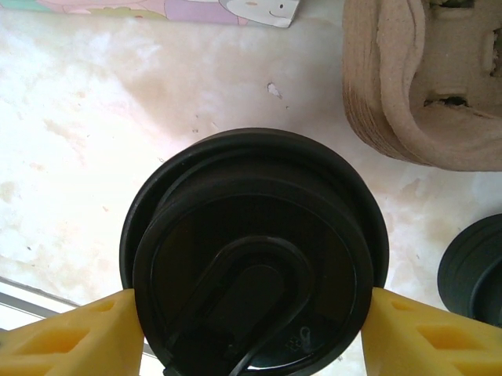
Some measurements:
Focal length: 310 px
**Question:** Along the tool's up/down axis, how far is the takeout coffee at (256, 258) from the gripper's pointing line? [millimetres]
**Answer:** up 18

